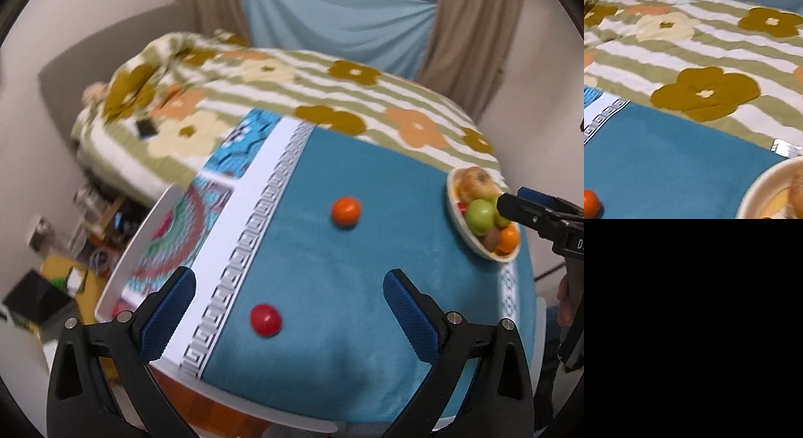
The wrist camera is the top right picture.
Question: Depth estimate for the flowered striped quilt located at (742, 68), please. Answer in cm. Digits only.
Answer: 78.4

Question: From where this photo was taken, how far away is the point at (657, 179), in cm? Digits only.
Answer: 30.5

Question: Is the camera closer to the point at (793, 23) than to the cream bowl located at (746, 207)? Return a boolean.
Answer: False

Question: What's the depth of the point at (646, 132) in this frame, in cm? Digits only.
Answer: 37.0

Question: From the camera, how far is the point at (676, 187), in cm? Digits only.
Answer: 29.4

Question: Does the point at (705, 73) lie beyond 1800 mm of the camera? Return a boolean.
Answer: False

